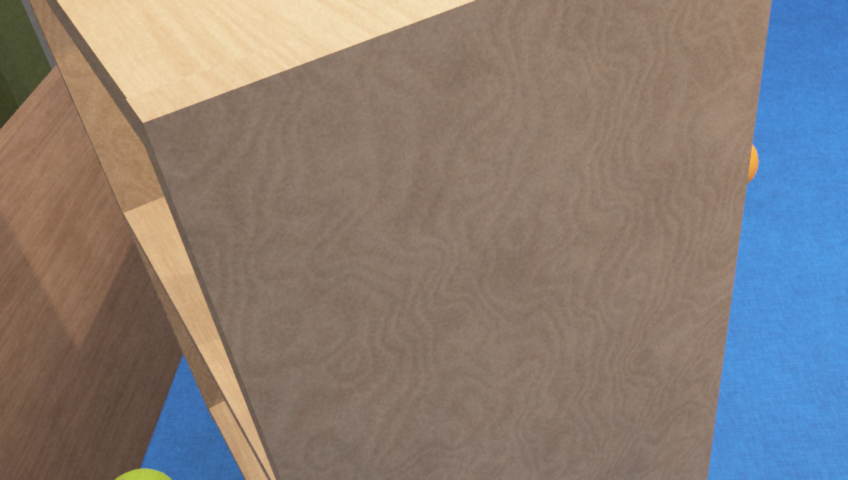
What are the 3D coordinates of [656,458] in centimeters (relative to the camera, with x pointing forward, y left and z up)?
(47.2, -13.2, -12.4)

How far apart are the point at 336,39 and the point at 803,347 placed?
569 millimetres

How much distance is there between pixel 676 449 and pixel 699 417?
0.076 ft

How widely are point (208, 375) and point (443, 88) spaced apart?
1.540ft

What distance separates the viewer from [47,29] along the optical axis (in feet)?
1.584

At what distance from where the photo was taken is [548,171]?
31.1cm

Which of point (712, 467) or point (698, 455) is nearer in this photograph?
point (698, 455)

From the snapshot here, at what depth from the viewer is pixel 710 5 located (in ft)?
1.025

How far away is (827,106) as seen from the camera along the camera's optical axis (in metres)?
0.957

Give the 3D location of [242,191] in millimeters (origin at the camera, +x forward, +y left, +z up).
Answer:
(246, 54, 14)

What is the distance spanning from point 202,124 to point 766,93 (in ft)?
2.994

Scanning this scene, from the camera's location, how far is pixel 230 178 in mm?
242

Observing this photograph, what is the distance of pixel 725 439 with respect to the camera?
0.620 metres

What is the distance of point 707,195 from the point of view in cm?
37.2

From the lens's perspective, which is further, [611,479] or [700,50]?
[611,479]

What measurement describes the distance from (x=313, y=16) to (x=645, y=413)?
11.18 inches

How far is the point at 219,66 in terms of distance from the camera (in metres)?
0.242

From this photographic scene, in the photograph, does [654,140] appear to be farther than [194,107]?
Yes

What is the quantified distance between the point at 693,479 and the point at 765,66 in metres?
0.701

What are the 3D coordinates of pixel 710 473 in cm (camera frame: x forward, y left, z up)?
(59.9, -20.7, -16.9)

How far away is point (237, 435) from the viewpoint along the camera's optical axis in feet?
2.167

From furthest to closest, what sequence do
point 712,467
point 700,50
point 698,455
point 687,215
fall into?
point 712,467 → point 698,455 → point 687,215 → point 700,50

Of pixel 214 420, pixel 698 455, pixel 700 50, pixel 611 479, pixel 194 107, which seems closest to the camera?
pixel 194 107
